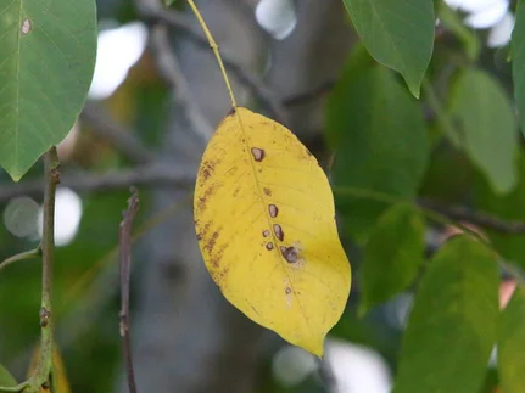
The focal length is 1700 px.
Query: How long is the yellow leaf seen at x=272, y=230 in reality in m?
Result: 0.108 m
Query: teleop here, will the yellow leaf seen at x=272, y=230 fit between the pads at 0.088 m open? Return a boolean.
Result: true
